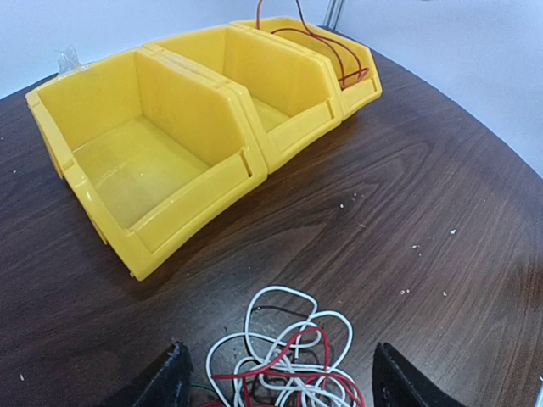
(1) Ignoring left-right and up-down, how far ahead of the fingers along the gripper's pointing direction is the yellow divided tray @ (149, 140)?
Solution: Approx. 19.2 centimeters.
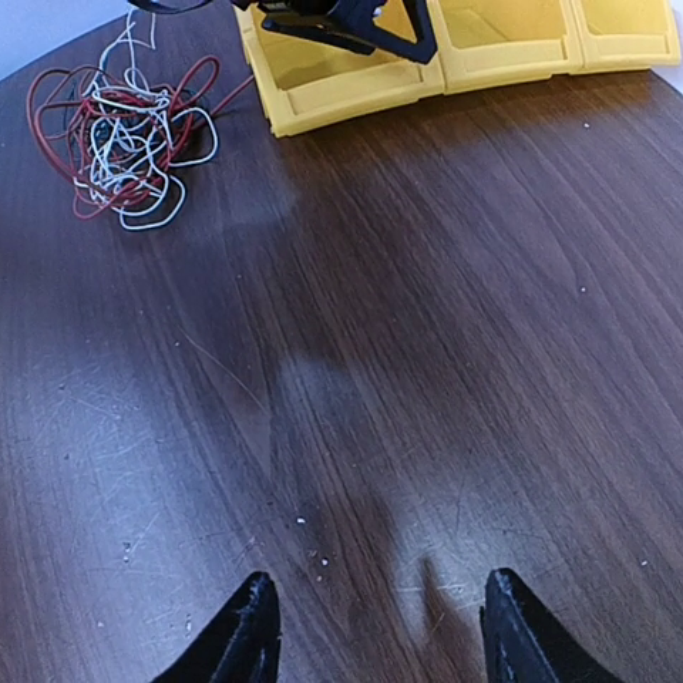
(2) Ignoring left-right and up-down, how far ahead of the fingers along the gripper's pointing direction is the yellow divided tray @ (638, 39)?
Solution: Approx. 32.6 centimeters.
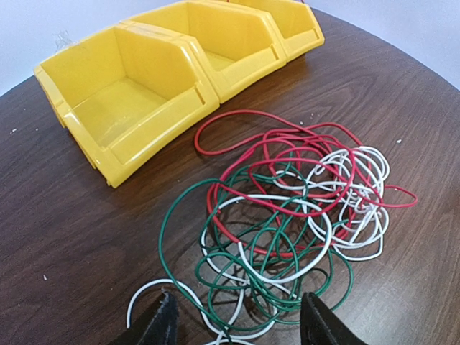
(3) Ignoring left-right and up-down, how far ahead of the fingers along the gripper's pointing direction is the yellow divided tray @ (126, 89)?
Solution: Approx. 22.6 centimeters.
